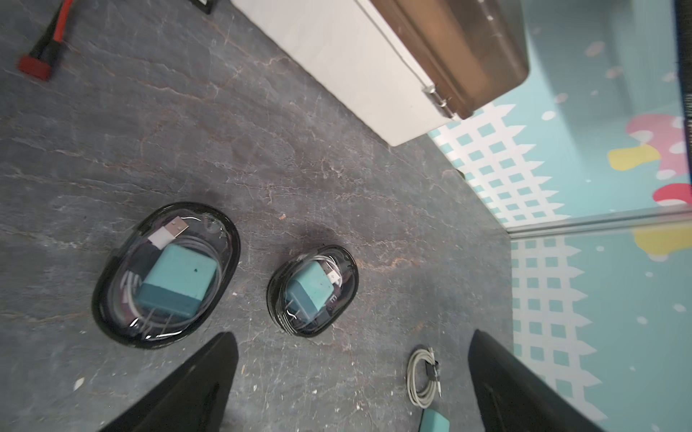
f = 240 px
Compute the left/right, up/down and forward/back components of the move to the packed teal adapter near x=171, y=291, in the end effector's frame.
0.133m left / 0.046m down / 0.074m forward
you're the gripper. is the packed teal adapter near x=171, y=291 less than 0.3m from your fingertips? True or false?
true
